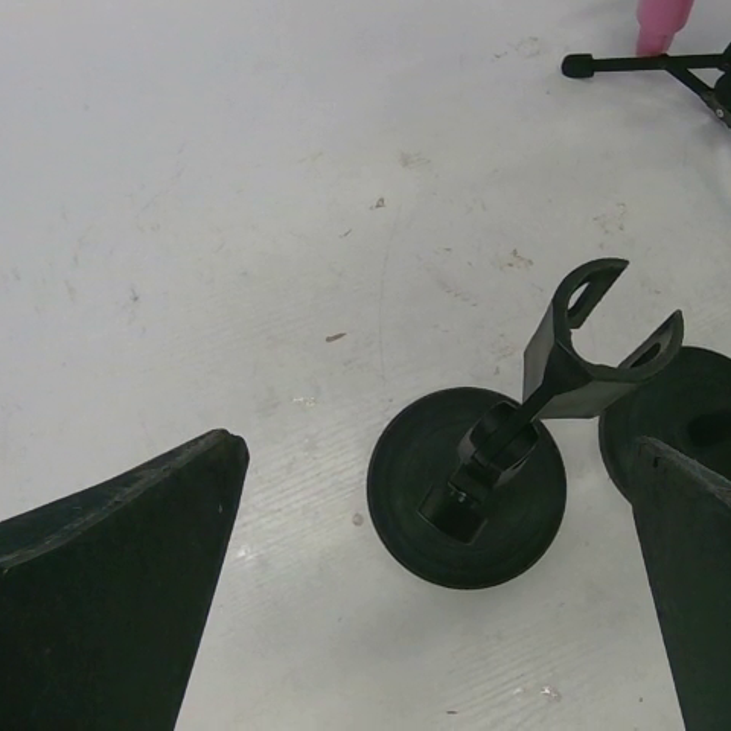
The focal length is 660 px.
(1) In the frame, is the pink microphone right or left of the jaws?
Solution: right
(2) Would the gripper's fingertips be past the pink microphone after a 50cm push forward?
Solution: Yes
